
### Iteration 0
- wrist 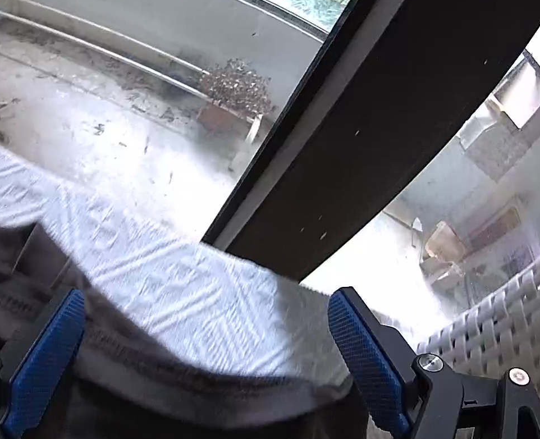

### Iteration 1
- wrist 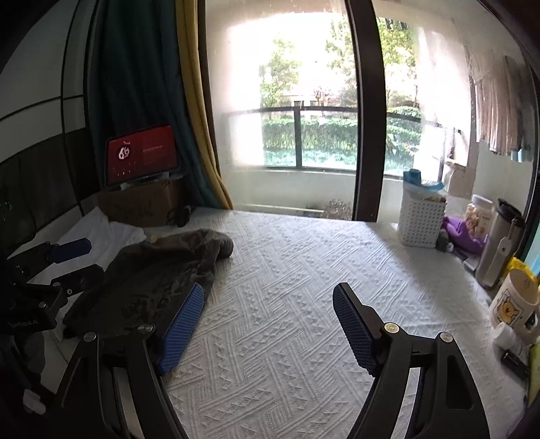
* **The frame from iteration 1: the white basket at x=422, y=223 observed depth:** 14.4 inches
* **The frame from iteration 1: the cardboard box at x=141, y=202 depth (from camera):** 19.9 inches
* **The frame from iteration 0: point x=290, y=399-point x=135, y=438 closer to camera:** Point x=135, y=438
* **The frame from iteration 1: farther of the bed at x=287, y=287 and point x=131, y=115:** Point x=131, y=115
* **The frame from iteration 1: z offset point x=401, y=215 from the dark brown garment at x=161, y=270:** 3.3 inches
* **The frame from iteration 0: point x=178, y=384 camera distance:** 4.9 inches
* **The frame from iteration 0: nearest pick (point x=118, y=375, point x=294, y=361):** Point x=118, y=375
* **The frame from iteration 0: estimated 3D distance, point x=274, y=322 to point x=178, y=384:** 2.4 inches
